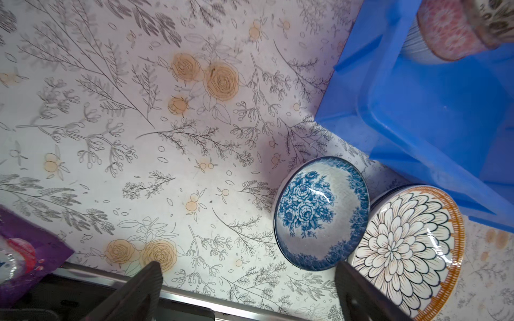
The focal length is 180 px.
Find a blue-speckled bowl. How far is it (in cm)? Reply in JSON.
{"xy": [322, 202], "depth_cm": 23.8}
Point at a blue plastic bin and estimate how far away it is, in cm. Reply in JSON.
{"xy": [429, 118], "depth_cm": 27.8}
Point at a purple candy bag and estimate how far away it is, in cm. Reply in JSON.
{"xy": [41, 251], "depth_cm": 17.1}
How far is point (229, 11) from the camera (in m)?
0.201
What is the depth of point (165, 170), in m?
0.202
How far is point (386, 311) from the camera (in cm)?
6.2
